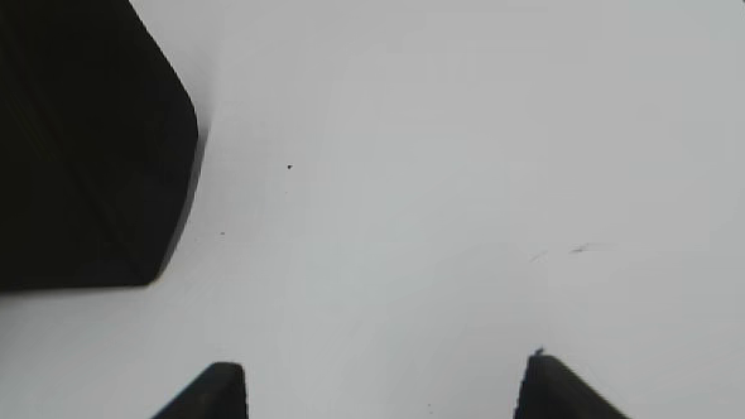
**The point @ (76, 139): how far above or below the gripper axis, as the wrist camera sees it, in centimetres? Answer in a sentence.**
Looking through the wrist camera, the vertical separation between the gripper's forward line and the point @ (76, 139) is 0.3 centimetres up.

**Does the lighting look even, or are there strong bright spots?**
The lighting looks soft and fairly even, with no strong bright spots.

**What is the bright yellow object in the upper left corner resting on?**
The object in the upper left corner is black rather than yellow, and it appears to be on a plain pale surface.

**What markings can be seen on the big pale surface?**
It has a few small dark specks and some faint scuff marks.

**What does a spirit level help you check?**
Whether a surface is level

